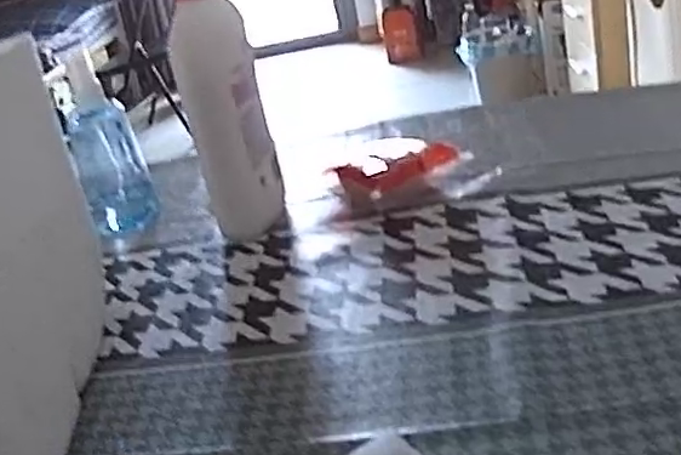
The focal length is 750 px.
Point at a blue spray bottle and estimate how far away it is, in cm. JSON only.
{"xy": [107, 154], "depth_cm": 45.9}
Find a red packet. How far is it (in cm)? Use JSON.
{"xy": [393, 172], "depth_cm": 42.9}
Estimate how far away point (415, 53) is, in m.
3.346
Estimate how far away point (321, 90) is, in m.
3.197
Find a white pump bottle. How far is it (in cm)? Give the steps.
Position in the image: (222, 94)
Edges: (184, 102), (257, 82)
Apparent size = sqrt((257 - 184)**2 + (102 - 82)**2) = 76 px
Physical size ~ 4.3 cm
Depth = focal length * physical size / apparent size = 750 * 4.3 / 76 = 42.4 cm
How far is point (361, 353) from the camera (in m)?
0.325
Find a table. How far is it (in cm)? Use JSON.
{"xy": [671, 226], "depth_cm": 37.9}
